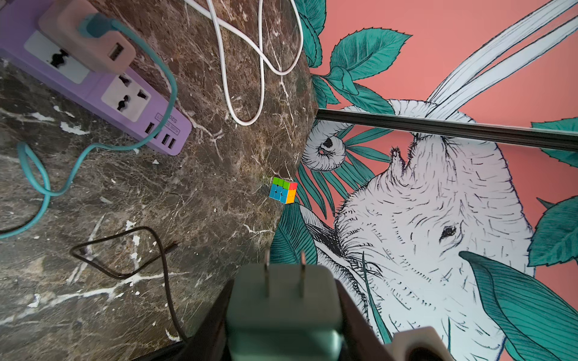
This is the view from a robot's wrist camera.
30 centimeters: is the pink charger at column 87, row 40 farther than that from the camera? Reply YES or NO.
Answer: NO.
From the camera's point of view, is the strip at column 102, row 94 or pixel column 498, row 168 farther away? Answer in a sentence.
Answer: Looking at pixel column 498, row 168 and the strip at column 102, row 94, the one further back is pixel column 498, row 168.
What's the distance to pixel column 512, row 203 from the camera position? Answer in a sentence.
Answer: The distance between the camera and pixel column 512, row 203 comes out to 55 centimeters.
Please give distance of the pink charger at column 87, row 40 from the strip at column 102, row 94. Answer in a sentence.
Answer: Between the pink charger at column 87, row 40 and the strip at column 102, row 94, the distance is 6 centimeters.
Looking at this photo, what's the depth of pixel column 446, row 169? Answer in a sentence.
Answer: The depth of pixel column 446, row 169 is 64 centimeters.
